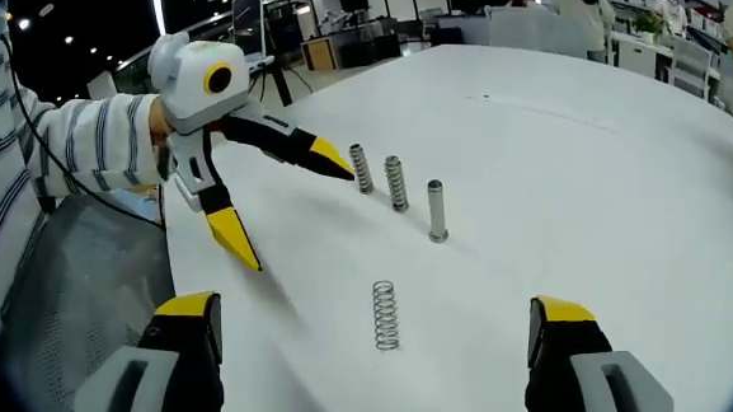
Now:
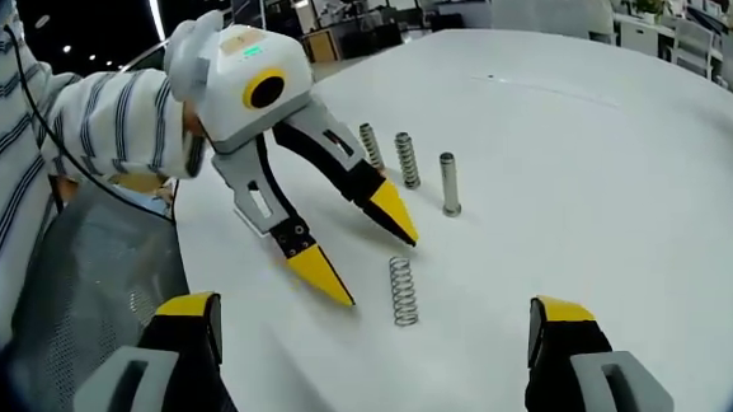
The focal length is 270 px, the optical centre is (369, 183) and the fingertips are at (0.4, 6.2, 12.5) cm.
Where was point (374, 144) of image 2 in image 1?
[364, 165]
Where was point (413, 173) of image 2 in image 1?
[401, 196]
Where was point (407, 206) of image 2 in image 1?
[393, 230]
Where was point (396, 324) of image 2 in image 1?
[378, 348]
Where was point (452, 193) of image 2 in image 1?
[439, 220]
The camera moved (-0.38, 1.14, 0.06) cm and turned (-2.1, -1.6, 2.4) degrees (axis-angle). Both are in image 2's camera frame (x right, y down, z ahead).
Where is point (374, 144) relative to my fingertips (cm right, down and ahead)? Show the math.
Match in image 1: (364, 165)
Lens distortion: small
Corrected for the turn = (364, 165) rotated by (2.1, 1.6, -2.4) degrees = (371, 155)
Shift in y = 155 - 144 = 11 px
Pixels from centre = 155 - 183 = -28 px
Depth = (focal length * move down - pixels from centre * move ahead) / shift = (270 * 1.14 - (-28) * 0.06) / 11 = (307.8 - (-1.68)) / 11 = 309.48 / 11 = 28.1 cm
Right of the camera = (x - centre x) * depth / focal length = (374 - 369) * 28.1 / 270 = 0.5 cm
Down from the camera = (y - centre y) * depth / focal length = (144 - 183) * 28.1 / 270 = -4.1 cm
From the fingertips = (right, down, depth) - fingertips = (0.5, -4.1, 28.1) - (0.4, 6.2, 12.5) = (0.1, -10.3, 15.6) cm
Between the fingers? no
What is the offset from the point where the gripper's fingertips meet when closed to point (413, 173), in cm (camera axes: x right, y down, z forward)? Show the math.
Match in image 1: (401, 196)
Lens distortion: small
Corrected for the turn = (401, 196) rotated by (2.1, 1.6, -2.4) degrees = (409, 185)
Shift in y = 185 - 173 = 12 px
Pixels from centre = 185 - 183 = 2 px
Depth = (focal length * move down - pixels from centre * move ahead) / shift = (270 * 1.14 - 2 * 0.06) / 12 = (307.8 - 0.12) / 12 = 307.68 / 12 = 25.6 cm
Right of the camera = (x - centre x) * depth / focal length = (413 - 369) * 25.6 / 270 = 4.2 cm
Down from the camera = (y - centre y) * depth / focal length = (173 - 183) * 25.6 / 270 = -0.9 cm
From the fingertips = (right, down, depth) - fingertips = (4.2, -0.9, 25.6) - (0.4, 6.2, 12.5) = (3.8, -7.1, 13.1) cm
Between the fingers? no
